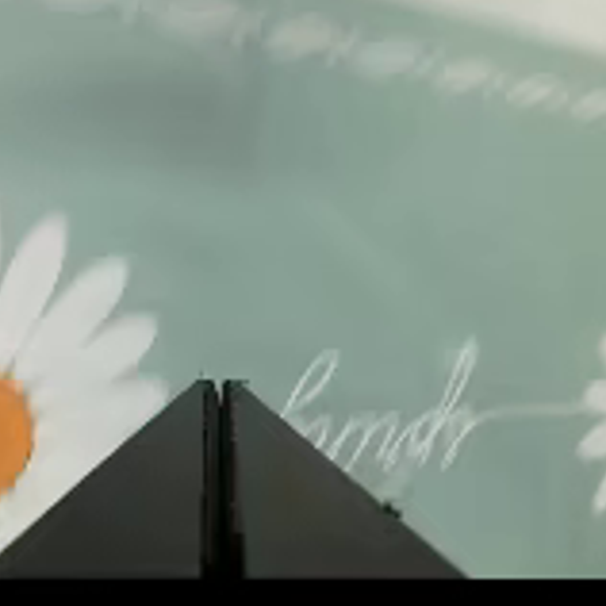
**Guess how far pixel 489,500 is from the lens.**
Roughly 36.7 cm

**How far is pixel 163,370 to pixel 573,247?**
Roughly 18.2 cm

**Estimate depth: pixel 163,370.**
Roughly 27.3 cm

